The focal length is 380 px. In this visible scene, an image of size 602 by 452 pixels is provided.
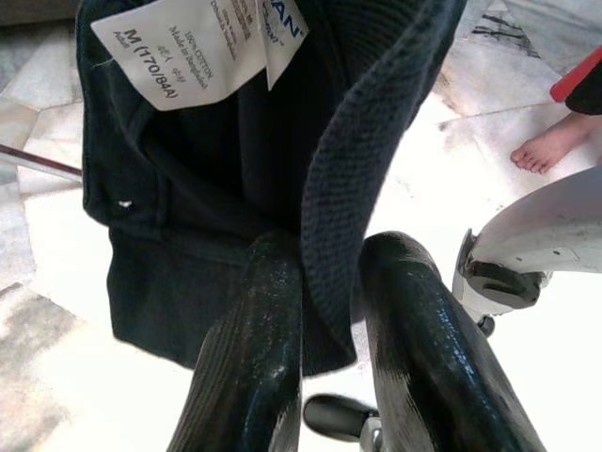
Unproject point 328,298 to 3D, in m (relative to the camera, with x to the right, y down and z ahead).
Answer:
(0.005, 0.015, 0.078)

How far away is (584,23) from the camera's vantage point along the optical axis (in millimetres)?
1097

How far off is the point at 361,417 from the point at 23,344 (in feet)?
1.968

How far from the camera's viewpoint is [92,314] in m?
0.688

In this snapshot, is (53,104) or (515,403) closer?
(515,403)

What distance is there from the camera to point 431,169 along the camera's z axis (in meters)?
0.872

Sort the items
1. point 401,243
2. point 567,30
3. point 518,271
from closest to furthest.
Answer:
point 401,243
point 518,271
point 567,30

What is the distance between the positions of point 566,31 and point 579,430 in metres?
1.045

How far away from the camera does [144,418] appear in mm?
626

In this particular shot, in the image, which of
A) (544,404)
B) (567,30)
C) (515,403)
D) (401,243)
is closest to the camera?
(515,403)

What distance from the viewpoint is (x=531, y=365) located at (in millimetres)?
690

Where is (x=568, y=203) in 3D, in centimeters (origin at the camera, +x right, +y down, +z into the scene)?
(19.4, -1.7, 27.4)

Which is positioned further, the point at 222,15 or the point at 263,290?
the point at 222,15

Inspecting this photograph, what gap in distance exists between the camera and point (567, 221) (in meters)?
0.273

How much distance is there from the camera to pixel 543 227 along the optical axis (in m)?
0.294

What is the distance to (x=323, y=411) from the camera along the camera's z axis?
654 mm

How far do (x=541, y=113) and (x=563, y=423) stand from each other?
2.365 ft

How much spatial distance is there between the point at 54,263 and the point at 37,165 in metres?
0.186

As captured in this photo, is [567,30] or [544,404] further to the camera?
[567,30]

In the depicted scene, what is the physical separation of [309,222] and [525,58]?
122.5 centimetres

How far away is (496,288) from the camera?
369 mm

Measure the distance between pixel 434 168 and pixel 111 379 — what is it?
77.9 cm

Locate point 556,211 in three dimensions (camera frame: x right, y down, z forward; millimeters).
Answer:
(191, -12, 283)
